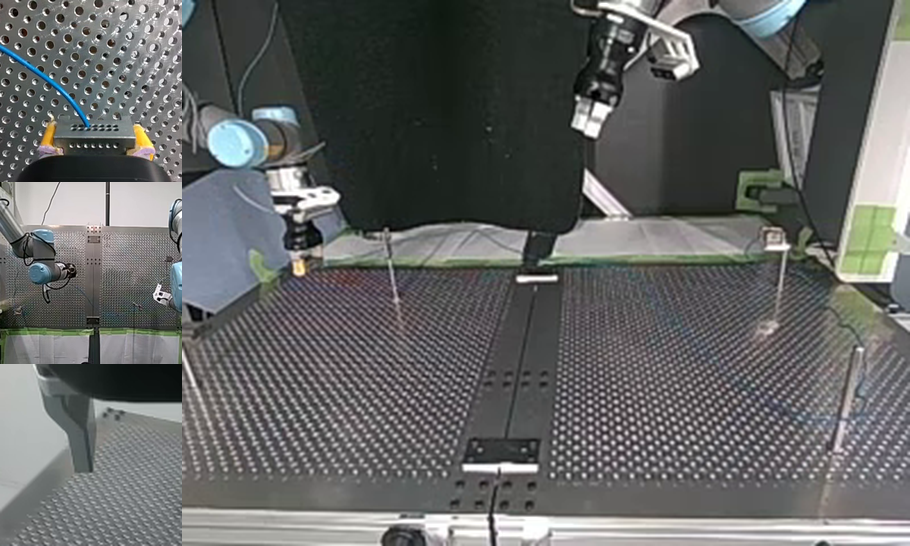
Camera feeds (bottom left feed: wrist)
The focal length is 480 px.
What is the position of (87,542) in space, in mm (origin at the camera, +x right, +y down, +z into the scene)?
(-4, 127, 709)

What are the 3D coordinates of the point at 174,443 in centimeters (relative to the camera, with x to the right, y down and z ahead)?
(17.3, -2.3, 98.0)

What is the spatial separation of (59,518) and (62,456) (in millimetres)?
191

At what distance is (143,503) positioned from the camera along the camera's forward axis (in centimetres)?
79.2

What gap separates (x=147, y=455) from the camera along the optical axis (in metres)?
0.938

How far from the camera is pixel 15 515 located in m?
0.762

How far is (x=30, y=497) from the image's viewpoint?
2.634ft

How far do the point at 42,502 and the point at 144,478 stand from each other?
191 millimetres

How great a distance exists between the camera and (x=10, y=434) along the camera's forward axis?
193.2 centimetres

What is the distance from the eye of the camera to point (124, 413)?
110.2 centimetres

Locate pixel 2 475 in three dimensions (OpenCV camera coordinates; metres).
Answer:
(-0.367, 0.085, 2.059)

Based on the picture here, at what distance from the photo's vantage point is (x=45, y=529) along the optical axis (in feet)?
2.402

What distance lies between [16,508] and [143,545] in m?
0.211

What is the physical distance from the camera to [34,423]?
1.860 m

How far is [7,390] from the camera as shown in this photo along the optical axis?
1832mm
